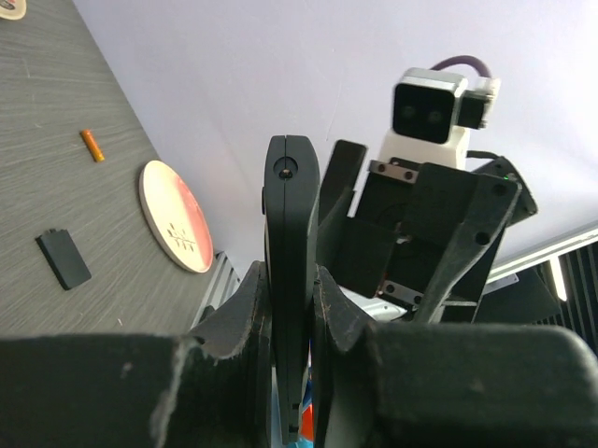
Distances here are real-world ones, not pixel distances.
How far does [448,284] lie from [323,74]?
60.6 centimetres

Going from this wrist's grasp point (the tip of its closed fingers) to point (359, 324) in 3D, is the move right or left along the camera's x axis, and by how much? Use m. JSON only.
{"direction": "right", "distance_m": 0.017}

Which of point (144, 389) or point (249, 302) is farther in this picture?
point (249, 302)

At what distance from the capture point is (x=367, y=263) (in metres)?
0.25

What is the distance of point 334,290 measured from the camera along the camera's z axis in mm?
109

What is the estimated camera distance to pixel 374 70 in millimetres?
698

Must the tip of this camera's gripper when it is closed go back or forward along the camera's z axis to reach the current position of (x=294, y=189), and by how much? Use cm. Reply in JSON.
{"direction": "back", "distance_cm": 5.9}

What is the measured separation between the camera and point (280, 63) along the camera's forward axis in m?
0.69

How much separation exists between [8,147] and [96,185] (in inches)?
4.61

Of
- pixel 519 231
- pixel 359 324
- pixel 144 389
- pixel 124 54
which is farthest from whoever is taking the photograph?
pixel 519 231

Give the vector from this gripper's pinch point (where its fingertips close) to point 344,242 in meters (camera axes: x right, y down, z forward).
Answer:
(0.035, -0.007, 0.111)

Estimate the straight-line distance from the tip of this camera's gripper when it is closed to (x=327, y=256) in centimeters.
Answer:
9.9

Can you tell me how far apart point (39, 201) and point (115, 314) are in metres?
0.14

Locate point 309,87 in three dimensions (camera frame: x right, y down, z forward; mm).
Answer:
(19, -267, 704)

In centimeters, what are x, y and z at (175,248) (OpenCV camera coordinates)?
(-19.5, 3.6, 57.2)

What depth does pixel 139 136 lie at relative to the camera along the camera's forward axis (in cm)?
64.6

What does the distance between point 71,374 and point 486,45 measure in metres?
0.83

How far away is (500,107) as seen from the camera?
2.386 feet

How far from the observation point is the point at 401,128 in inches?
10.19

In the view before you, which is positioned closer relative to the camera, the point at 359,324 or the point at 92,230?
the point at 359,324

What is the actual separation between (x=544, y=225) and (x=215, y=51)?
2.599ft

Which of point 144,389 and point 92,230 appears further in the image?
point 92,230

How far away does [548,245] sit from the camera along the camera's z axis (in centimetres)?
82.4

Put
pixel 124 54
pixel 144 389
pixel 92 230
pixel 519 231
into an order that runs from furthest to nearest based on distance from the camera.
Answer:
pixel 519 231 > pixel 124 54 > pixel 92 230 > pixel 144 389

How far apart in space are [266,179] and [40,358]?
65 mm

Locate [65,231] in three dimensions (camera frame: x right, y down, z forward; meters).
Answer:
(-0.237, 0.006, 0.367)

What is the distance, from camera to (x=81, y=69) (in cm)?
54.0
